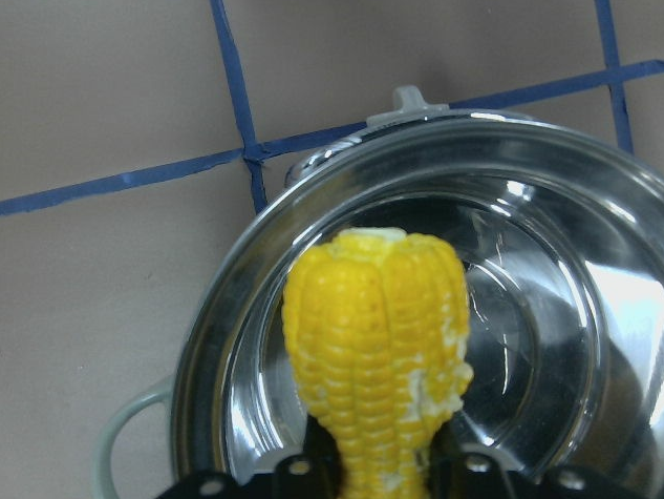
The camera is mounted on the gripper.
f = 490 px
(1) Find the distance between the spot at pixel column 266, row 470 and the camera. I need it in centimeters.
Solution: ~11.9 cm
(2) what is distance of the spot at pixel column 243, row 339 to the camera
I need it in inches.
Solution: ~7.8 in
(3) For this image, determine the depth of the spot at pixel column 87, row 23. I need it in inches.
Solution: ~11.6 in
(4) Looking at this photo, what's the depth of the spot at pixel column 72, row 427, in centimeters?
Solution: ~31.5 cm
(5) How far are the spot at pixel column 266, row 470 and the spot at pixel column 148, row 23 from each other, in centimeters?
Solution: ~27.8 cm
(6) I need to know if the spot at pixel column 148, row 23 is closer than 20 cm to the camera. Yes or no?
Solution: no
